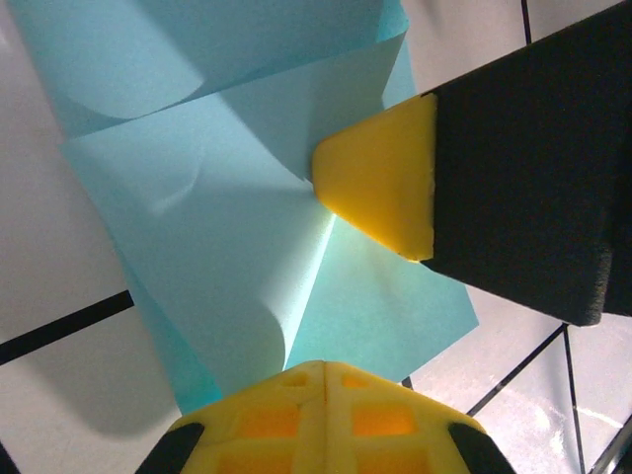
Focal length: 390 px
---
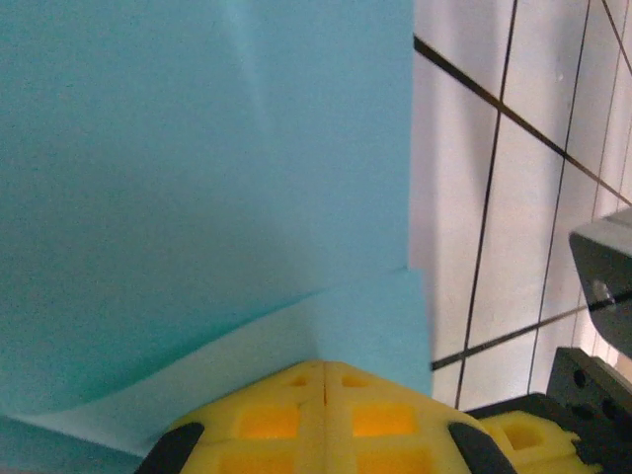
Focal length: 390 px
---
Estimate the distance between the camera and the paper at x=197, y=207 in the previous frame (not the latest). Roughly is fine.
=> 92 millimeters
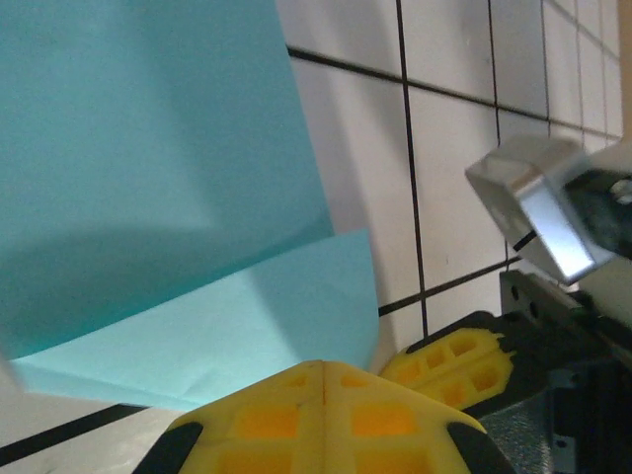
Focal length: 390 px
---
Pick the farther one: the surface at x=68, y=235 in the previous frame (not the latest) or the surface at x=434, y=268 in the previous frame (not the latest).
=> The surface at x=434, y=268 in the previous frame (not the latest)
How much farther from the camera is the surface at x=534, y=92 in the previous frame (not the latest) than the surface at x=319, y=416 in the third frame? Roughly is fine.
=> 110 millimeters
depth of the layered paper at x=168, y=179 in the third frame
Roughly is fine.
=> 105 millimeters
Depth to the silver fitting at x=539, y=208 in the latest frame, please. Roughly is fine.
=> 111 millimeters
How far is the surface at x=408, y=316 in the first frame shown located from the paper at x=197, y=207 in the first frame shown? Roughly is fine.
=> 79 millimeters
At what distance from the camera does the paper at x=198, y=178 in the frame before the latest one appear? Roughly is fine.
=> 69 millimeters
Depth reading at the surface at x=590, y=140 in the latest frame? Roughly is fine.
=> 399 millimeters
